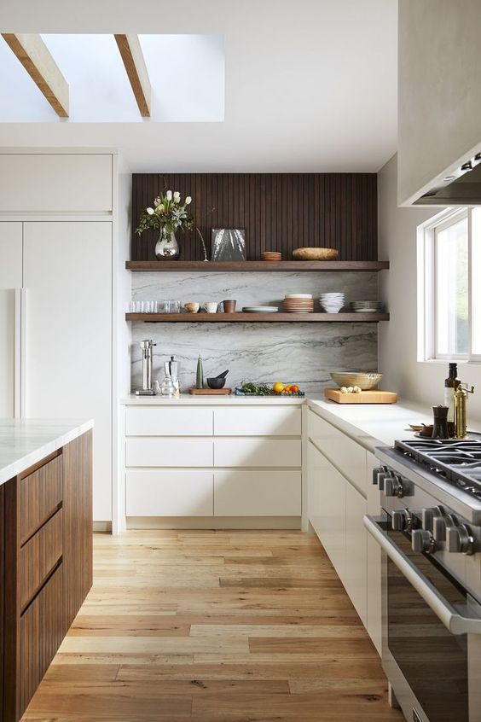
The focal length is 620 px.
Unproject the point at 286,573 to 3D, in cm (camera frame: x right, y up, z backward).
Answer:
(25, -113, -329)

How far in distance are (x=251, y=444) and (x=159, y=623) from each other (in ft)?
5.16

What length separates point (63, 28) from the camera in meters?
2.52

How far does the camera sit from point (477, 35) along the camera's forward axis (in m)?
1.39

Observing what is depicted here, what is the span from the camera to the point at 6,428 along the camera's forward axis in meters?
2.51

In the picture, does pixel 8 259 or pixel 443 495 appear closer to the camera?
pixel 443 495

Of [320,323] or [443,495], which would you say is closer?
[443,495]

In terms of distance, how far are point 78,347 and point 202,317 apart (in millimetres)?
870

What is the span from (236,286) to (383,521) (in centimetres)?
304

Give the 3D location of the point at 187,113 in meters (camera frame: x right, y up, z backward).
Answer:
(-0.30, 1.40, -3.51)

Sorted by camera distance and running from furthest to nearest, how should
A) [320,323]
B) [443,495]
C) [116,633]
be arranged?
[320,323] → [116,633] → [443,495]

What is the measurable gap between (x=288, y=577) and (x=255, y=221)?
2.58 metres

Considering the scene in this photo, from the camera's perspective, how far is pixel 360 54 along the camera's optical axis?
274 cm

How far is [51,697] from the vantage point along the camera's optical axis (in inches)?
82.5

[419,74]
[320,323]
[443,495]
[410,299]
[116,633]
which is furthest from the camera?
[320,323]

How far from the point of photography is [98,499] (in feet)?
13.4

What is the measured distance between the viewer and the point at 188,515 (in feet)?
13.4

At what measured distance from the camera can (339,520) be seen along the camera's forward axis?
2.92m

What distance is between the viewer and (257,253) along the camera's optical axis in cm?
461

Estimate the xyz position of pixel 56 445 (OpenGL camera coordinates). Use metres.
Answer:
(-0.66, -0.30, -2.20)

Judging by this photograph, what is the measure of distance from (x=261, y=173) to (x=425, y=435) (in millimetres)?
2982

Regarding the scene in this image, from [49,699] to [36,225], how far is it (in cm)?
295

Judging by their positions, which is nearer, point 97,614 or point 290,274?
point 97,614
